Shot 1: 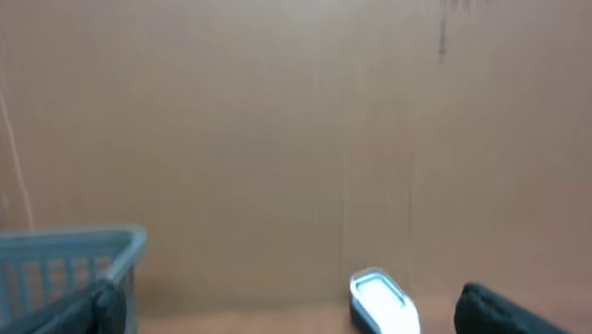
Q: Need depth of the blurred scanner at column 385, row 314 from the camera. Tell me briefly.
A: 0.612 meters or so.
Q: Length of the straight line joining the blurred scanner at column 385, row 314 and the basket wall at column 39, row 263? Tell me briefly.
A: Straight line: 0.569 meters.
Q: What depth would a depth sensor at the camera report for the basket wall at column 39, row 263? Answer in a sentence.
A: Its depth is about 0.486 meters.
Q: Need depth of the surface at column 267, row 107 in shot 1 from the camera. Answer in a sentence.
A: The surface at column 267, row 107 in shot 1 sits about 0.668 meters away.
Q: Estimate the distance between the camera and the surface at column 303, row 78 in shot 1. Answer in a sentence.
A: It's about 0.662 meters away.
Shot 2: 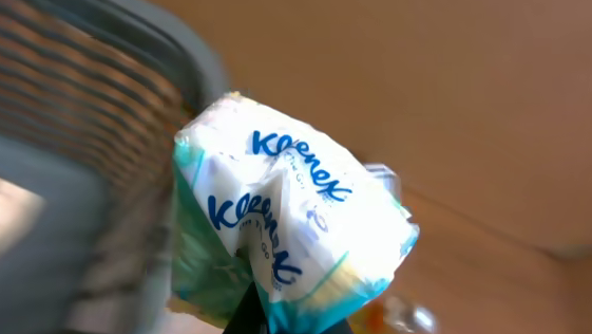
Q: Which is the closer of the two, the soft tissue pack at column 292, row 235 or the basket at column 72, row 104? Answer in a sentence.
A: The nearer one is the soft tissue pack.
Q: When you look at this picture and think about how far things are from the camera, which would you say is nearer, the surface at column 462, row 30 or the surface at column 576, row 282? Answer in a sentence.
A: It looks like the surface at column 462, row 30 is nearer.
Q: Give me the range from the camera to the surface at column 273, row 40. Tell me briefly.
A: Around 0.488 meters.
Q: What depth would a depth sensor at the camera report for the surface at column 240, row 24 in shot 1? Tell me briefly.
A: Around 0.632 meters.
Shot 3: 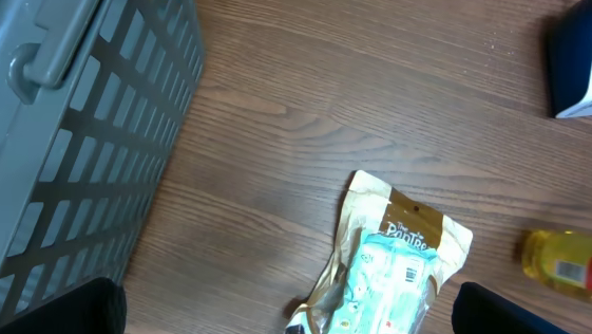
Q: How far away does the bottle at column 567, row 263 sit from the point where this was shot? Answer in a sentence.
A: That's 0.334 meters.
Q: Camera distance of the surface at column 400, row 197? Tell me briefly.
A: Depth: 0.385 meters.
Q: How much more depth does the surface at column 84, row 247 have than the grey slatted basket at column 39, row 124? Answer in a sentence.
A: The surface at column 84, row 247 sits 0.097 meters further back.
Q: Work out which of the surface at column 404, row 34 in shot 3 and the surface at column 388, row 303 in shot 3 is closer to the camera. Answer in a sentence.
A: The surface at column 388, row 303 in shot 3 is closer to the camera.
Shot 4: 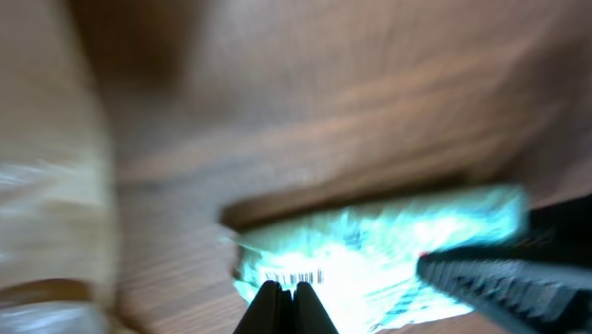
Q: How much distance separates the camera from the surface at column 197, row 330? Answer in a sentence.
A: It's 0.163 meters away.
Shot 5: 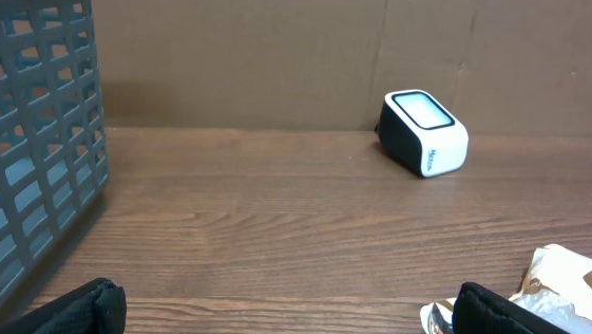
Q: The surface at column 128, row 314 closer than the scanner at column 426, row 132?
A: yes
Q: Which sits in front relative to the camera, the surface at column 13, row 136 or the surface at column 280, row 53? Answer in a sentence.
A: The surface at column 13, row 136 is the nearer one.
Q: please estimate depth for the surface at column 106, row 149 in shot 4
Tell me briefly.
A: Close to 0.104 meters.
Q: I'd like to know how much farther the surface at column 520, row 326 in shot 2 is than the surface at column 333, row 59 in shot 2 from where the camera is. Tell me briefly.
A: Looks like 0.330 meters.
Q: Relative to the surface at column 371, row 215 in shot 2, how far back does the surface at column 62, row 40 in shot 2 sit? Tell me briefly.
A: 0.181 meters, approximately.
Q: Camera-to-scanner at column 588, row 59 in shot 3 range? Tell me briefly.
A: Depth: 0.357 meters.
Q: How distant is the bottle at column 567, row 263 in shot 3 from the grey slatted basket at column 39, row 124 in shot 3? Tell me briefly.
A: Just about 0.431 meters.
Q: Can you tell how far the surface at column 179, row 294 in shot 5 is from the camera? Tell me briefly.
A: Maybe 0.293 meters.
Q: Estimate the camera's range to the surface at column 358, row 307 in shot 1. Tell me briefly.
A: About 0.644 meters.
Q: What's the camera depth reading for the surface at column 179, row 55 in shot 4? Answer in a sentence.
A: The depth is 0.098 meters.
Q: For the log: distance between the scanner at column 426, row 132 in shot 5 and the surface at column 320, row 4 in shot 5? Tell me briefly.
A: Roughly 0.254 meters.
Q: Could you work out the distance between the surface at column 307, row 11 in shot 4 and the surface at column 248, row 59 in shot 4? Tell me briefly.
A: Around 0.023 meters.
